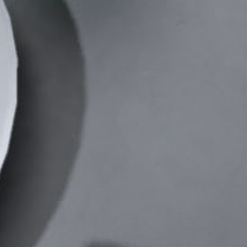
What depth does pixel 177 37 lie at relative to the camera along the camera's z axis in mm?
189

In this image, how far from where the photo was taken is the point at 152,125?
0.180 meters

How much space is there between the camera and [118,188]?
0.175 metres

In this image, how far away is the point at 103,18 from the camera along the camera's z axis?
194 millimetres

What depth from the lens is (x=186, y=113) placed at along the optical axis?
7.10 inches

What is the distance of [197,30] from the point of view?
7.44 inches

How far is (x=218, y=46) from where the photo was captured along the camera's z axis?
0.186 metres

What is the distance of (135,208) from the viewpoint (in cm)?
17.3

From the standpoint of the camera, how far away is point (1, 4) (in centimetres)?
17.5
